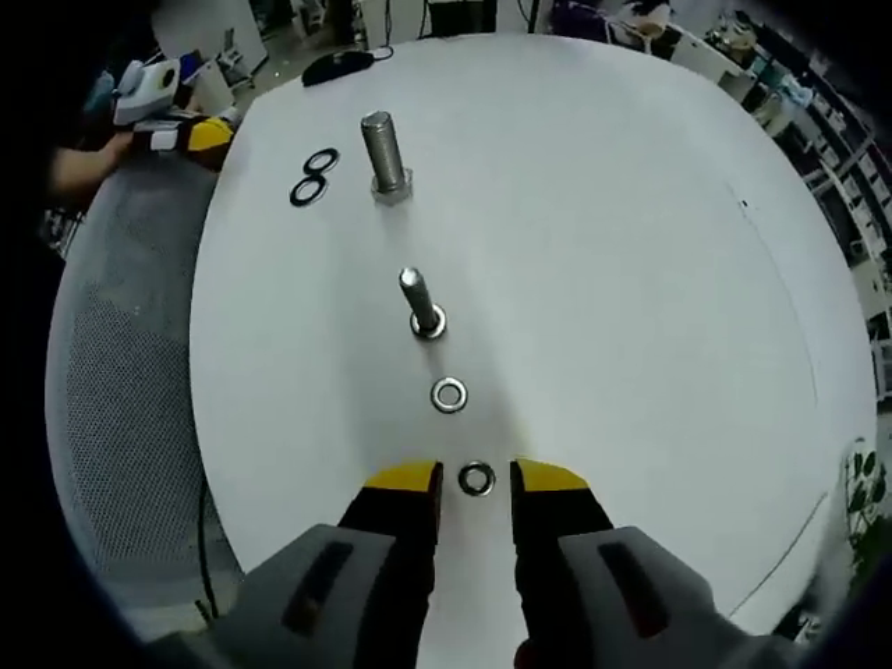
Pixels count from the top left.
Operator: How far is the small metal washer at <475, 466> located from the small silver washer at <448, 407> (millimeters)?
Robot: I get 35 mm.
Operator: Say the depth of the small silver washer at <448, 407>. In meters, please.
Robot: That's 0.151 m.
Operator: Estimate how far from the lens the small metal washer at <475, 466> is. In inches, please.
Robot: 5.6 in, roughly.
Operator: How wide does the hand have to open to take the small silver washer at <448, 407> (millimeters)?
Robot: Just about 19 mm.
